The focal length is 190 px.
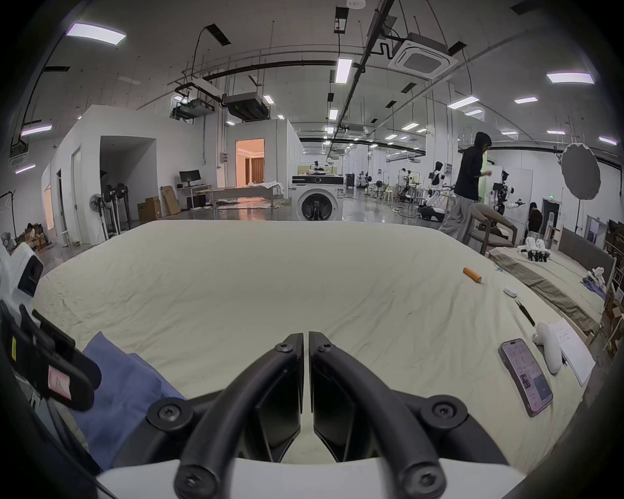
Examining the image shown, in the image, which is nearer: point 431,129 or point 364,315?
point 364,315

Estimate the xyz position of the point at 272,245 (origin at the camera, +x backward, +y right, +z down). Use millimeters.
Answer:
(-680, -144, -13)

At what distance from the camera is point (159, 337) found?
245 millimetres

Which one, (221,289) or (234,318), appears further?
(221,289)

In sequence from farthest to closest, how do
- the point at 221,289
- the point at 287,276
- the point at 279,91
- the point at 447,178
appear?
the point at 279,91
the point at 447,178
the point at 287,276
the point at 221,289

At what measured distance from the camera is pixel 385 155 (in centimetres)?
715.6

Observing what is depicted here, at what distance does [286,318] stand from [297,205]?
1918mm

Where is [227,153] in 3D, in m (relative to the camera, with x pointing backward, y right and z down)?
(-6.198, -3.202, -3.660)

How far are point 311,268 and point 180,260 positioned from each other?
43.9 cm

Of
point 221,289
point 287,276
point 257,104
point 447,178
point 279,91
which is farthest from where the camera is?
point 279,91

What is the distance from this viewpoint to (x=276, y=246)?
681 mm

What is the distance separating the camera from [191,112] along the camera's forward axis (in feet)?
14.23

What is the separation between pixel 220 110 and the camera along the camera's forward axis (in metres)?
5.08

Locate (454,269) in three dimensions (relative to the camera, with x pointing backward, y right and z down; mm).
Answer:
(-514, 470, 63)

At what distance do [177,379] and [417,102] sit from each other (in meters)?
9.44

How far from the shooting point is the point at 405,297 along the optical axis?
38.6 cm

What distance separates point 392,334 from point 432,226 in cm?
432.3

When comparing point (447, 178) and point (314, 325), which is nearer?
point (314, 325)

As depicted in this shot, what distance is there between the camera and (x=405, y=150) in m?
6.95

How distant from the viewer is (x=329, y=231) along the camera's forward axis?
2.866 feet

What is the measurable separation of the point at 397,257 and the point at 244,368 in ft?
1.81

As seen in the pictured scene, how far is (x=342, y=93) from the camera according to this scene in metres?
6.60

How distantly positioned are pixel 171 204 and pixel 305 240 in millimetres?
5730
